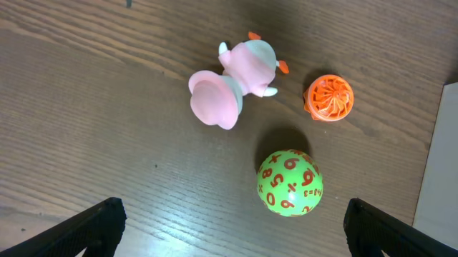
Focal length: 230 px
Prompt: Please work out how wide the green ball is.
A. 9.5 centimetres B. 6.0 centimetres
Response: B.

